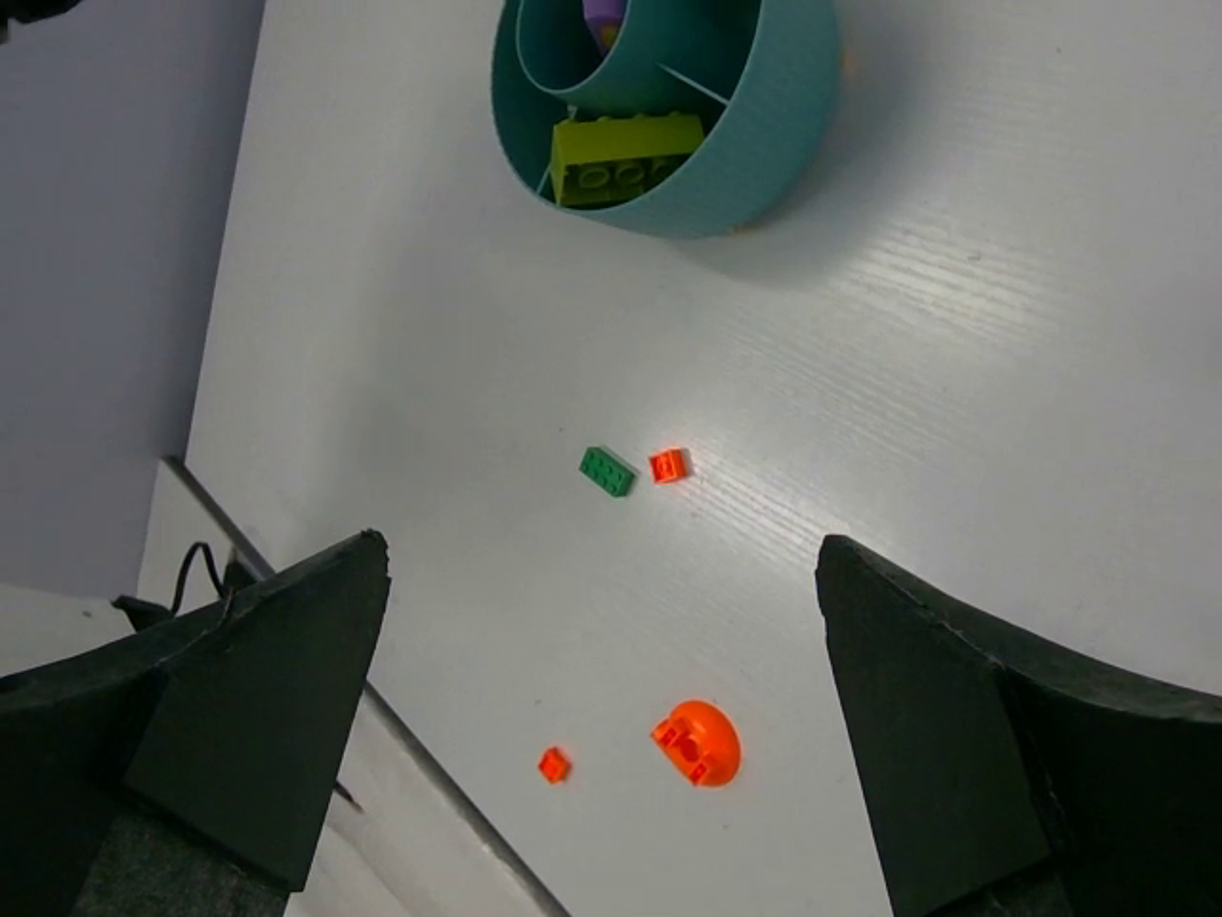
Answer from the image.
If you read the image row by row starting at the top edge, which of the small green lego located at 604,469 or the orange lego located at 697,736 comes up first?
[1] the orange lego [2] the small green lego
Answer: [2] the small green lego
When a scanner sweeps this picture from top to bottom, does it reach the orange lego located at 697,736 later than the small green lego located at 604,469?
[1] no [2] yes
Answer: [2] yes
